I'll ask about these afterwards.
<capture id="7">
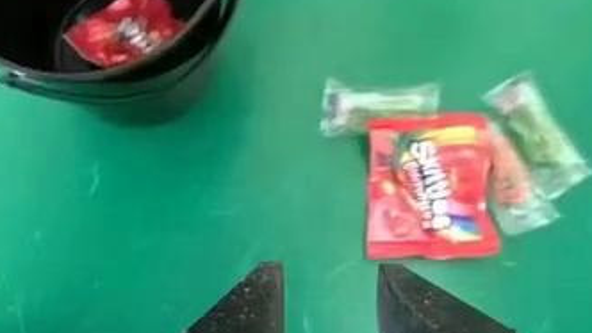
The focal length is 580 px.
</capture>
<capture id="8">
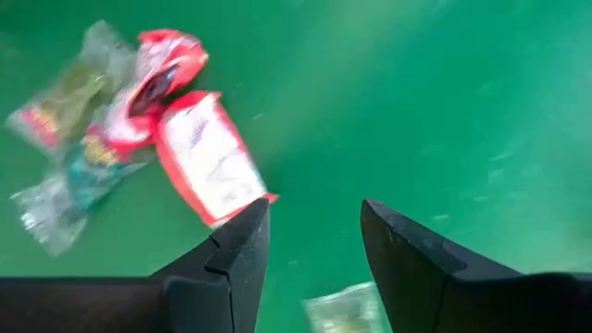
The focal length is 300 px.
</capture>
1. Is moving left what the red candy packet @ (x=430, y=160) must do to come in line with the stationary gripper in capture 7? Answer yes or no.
yes
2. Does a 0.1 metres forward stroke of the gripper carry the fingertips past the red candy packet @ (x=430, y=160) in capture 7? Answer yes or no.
no
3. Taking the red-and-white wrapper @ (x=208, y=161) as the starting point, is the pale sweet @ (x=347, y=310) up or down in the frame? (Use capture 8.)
down
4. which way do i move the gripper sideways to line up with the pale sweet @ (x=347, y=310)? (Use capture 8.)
right
